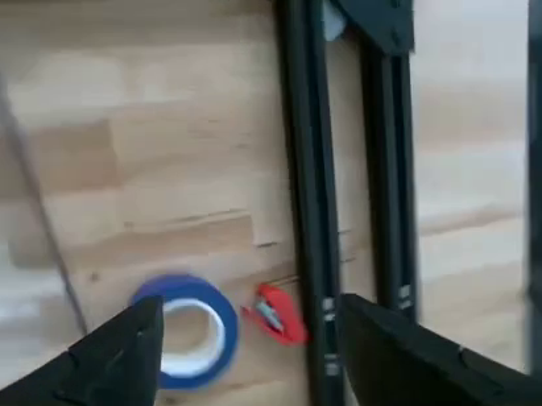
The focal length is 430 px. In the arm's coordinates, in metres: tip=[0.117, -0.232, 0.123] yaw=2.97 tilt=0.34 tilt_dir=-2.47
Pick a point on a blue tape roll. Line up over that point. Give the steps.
Blue tape roll: at (195, 368)
Going straight down, the gripper lands at: (179, 243)
Gap right in the image ≈ 0.009 m
Gap up in the image ≈ -0.077 m
Image right, in the arm's axes = (cos(yaw), sin(yaw)) = (cos(2.97), sin(2.97)) = (-0.985, 0.171)
Image up, in the arm's axes = (-sin(yaw), cos(yaw)) = (-0.171, -0.985)
Move = gap right × image right + gap up × image up = 0.009 × (-0.985, 0.171) + (-0.077) × (-0.171, -0.985) = (0.004, 0.077) m
Goal = tip + move = (0.117, -0.232) + (0.004, 0.077) = (0.121, -0.155) m
Length of the move = √(0.004² + 0.077²) = 0.077 m
Lined up already (within 0.02 m)? 0.077 ≥ 0.02, so no
